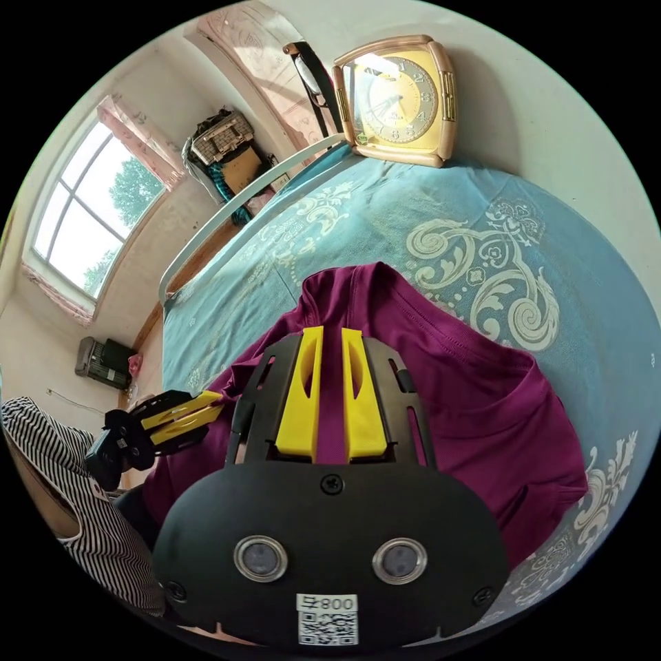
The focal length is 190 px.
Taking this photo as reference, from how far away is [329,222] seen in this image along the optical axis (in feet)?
1.108

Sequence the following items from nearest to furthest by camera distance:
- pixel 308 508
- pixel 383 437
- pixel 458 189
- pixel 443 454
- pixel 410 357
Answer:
pixel 308 508 < pixel 383 437 < pixel 443 454 < pixel 410 357 < pixel 458 189

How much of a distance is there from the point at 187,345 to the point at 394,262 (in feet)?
1.480

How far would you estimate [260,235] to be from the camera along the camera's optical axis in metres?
0.426

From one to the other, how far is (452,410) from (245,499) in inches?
6.82

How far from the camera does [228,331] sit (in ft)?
1.074

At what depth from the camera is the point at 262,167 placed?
3.917 ft

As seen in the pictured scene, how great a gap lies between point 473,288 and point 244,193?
0.577 meters

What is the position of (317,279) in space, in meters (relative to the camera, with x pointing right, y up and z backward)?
(-0.020, 0.076, -0.252)

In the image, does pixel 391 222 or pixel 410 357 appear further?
pixel 391 222

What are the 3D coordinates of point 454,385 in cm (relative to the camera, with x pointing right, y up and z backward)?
(11.4, -4.6, -15.5)

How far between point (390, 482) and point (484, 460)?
14.0 cm

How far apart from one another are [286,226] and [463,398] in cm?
45.5

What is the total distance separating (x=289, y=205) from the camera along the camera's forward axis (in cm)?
43.2

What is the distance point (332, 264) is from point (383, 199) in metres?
0.178

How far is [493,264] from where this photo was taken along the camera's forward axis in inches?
7.10

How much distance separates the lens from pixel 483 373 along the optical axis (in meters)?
0.140

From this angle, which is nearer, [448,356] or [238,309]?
[448,356]

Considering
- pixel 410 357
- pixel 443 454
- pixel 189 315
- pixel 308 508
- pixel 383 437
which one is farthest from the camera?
pixel 189 315

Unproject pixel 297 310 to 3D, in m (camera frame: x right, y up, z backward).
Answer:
(-0.046, 0.033, -0.250)

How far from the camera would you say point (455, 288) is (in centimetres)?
19.4

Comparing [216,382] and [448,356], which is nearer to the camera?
[448,356]

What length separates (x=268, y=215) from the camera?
45.3 cm
